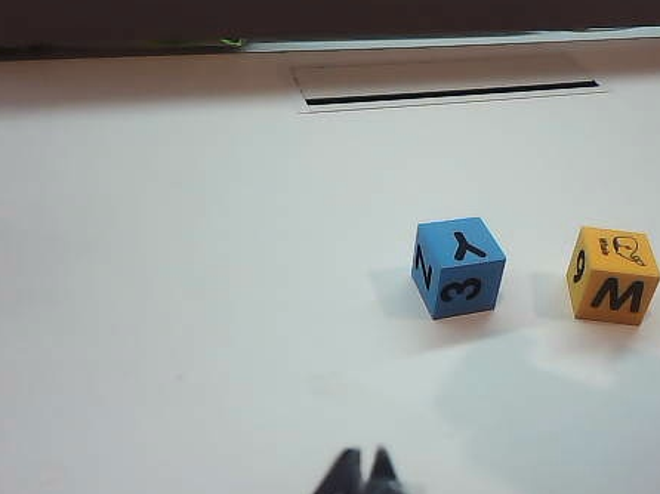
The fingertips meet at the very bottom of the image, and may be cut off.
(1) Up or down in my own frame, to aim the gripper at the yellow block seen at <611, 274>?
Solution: Down.
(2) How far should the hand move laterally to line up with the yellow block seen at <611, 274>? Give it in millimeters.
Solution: Right: 133mm.
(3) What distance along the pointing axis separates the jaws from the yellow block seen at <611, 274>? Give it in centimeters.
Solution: 32.9cm.
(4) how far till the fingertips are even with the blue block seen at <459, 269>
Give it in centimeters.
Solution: 31.8cm.
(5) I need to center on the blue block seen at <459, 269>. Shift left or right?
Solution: Right.
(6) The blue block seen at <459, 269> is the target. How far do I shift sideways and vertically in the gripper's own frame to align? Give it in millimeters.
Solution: Right: 25mm, down: 182mm.
